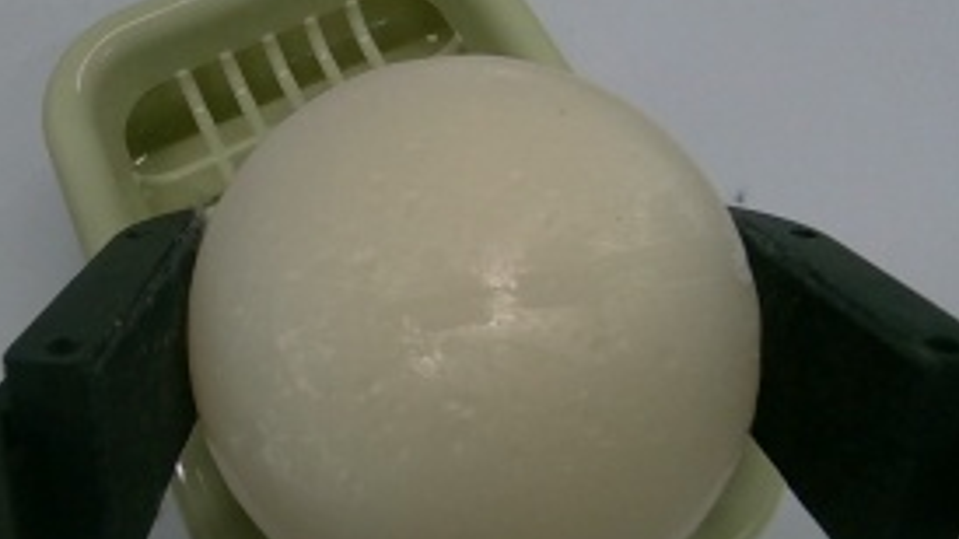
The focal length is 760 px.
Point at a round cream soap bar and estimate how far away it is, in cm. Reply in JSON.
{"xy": [477, 309], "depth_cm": 7.2}
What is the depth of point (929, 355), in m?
0.07
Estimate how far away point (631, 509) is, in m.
0.07
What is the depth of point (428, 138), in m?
0.08
